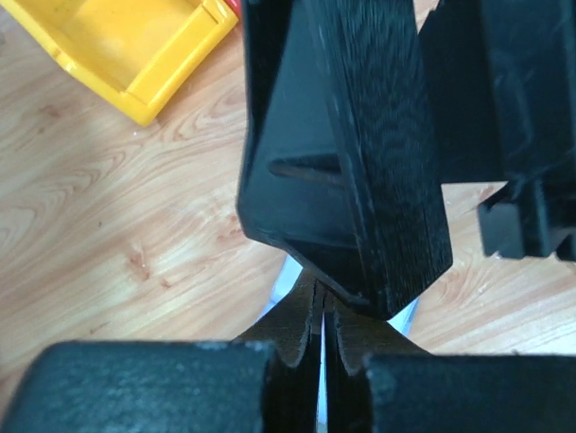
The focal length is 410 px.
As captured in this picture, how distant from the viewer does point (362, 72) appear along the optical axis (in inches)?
2.50

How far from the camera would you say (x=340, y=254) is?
0.319 ft

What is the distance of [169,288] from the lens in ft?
1.13

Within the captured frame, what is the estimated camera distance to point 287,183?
0.340 feet

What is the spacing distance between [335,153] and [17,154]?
16.71 inches

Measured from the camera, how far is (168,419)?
0.03 m

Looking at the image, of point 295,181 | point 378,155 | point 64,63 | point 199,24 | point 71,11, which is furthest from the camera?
point 71,11

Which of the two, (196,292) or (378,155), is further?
(196,292)

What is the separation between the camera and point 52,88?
16.45 inches

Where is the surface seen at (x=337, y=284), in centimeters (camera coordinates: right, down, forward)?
(1.1, 1.6, 9.4)

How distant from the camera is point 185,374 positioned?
3.2 centimetres

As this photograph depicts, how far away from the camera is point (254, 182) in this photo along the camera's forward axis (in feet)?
0.38

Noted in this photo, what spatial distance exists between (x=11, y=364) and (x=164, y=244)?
171 mm

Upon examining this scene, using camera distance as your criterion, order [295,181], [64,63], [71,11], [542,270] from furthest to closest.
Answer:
[71,11]
[64,63]
[542,270]
[295,181]

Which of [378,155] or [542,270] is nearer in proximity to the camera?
[378,155]

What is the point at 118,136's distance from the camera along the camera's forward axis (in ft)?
1.26

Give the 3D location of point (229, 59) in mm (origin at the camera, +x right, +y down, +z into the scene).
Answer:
(-51, -139, 367)

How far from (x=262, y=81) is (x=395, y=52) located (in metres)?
0.04

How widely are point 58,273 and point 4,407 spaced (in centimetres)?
11.9

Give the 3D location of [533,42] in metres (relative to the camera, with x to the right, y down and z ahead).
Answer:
(0.034, -0.024, 0.054)

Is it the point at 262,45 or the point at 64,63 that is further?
the point at 64,63

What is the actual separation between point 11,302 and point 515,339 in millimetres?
418

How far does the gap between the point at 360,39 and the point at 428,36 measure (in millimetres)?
64
